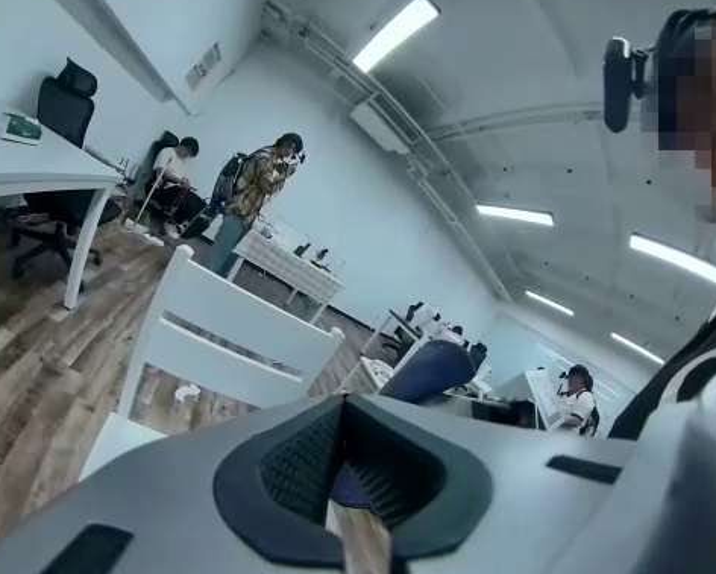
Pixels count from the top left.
Input: I'm trying to tell which is farther from the camera, the spot at column 360, row 167 or the spot at column 155, row 312.
Output: spot at column 360, row 167
Input: For this image, determine the depth of the spot at column 178, row 239. In feet, please. Round it. Just the number.
Output: 8
Input: Is the spot at column 188, row 394 nearer to the camera than the spot at column 255, row 82, or the other way round?
Output: spot at column 188, row 394
Input: distance from camera to the spot at column 389, row 96? In feet, please. Round it. Just the number.
Output: 7
Input: Could you check if the spot at column 254, row 137 is closer to the camera than 4.2ft? True or false?
Output: false
